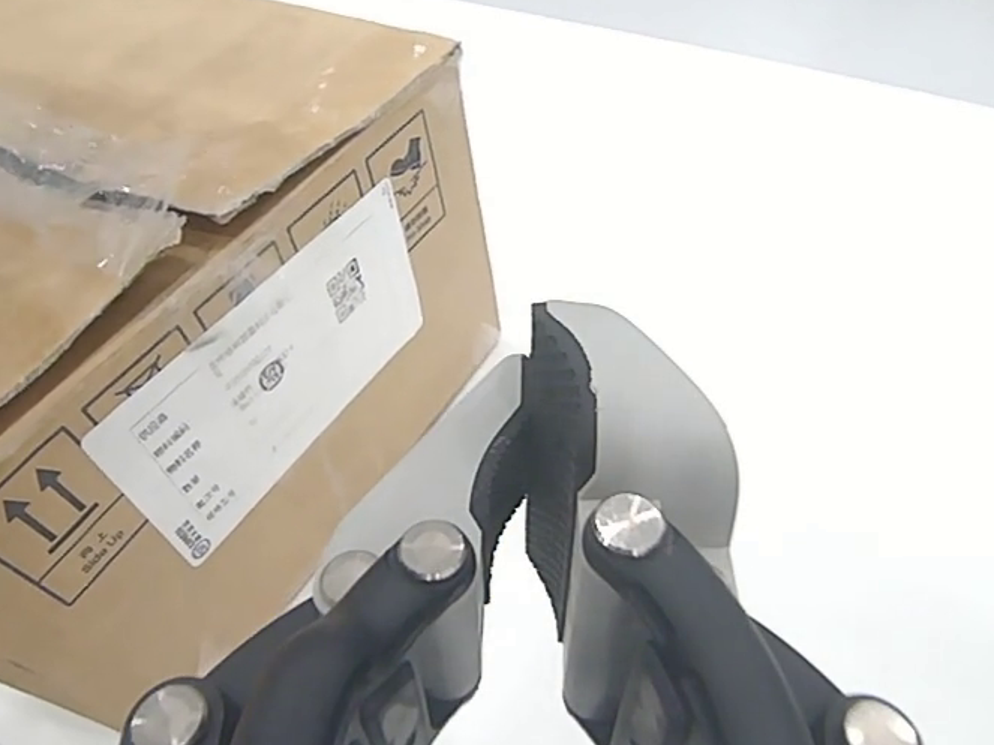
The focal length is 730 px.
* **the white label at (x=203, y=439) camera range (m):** 0.223
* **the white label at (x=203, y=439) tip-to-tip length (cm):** 12.7
